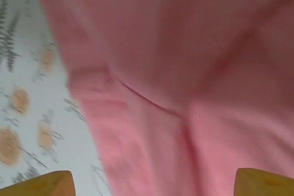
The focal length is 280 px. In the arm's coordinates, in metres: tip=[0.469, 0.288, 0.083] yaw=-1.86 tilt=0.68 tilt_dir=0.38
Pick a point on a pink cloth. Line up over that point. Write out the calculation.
Pink cloth: at (206, 47)
Going straight down, the gripper lands at: (201, 153)
Error right in the picture ≈ 0.005 m
Error up in the picture ≈ 0.054 m
Picture right, in the arm's axes = (cos(yaw), sin(yaw)) = (cos(-1.86), sin(-1.86)) = (-0.285, -0.958)
Picture up, in the arm's axes = (-sin(yaw), cos(yaw)) = (0.958, -0.285)
Move = error right * picture right + error up * picture up = 0.005 * (-0.285, -0.958) + 0.054 * (0.958, -0.285) = (0.050, -0.020) m
Target = tip + move = (0.469, 0.288) + (0.050, -0.020) = (0.519, 0.268) m
Length of the move = sqrt(0.050^2 + (-0.020)^2) = 0.054 m
Already lined up (within 0.02 m)? 0.054 >= 0.02, so no
